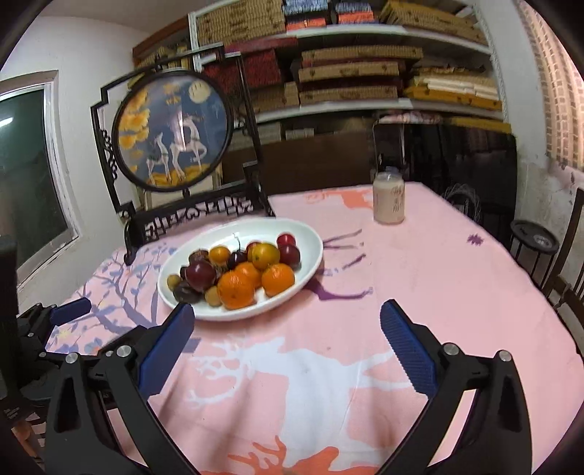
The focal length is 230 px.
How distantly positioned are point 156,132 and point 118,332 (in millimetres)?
427

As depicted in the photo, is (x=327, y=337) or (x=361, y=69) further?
(x=361, y=69)

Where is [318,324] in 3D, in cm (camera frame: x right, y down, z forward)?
(3.2, 9.3, 23.0)

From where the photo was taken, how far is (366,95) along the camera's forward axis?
93.3cm

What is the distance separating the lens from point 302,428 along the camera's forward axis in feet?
0.42

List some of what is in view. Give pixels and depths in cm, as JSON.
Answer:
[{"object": "pale drink can", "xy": [389, 197], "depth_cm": 37.8}, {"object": "dark red plum", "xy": [200, 275], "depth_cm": 25.9}]

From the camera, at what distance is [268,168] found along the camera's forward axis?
1.19 meters

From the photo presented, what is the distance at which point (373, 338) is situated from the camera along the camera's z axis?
195 mm

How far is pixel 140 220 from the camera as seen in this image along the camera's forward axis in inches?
18.90

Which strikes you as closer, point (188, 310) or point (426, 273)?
point (188, 310)

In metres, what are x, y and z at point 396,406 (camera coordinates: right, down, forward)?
(0.085, 0.133, 0.126)

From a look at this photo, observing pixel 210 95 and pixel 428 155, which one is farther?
pixel 428 155

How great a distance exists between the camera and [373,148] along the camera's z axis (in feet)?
3.40

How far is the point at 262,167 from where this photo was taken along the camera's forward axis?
51.9 centimetres

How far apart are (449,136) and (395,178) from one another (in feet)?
6.60

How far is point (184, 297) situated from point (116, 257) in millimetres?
388

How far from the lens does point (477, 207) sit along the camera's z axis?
0.93 meters

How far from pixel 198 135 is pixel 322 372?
1.687 feet
